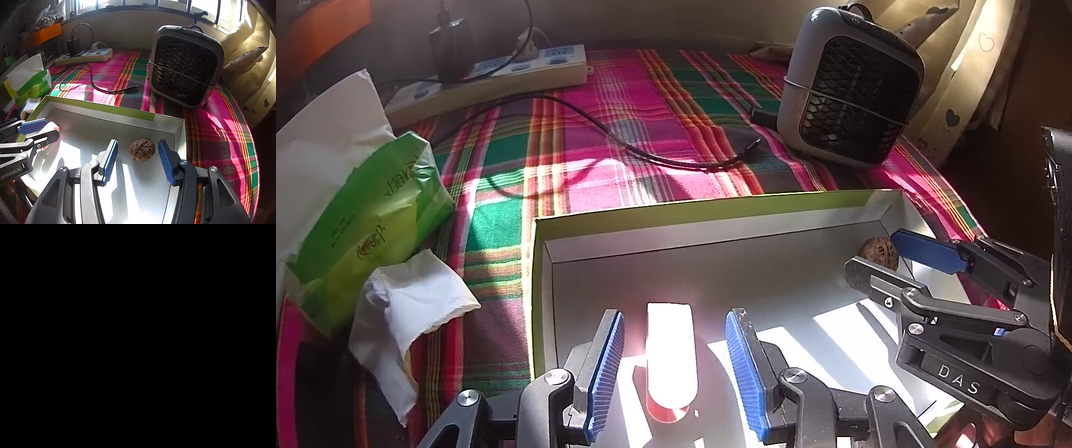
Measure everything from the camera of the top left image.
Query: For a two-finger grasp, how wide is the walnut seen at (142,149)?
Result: 0.028 meters
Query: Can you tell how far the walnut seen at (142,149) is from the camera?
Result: 0.111 meters
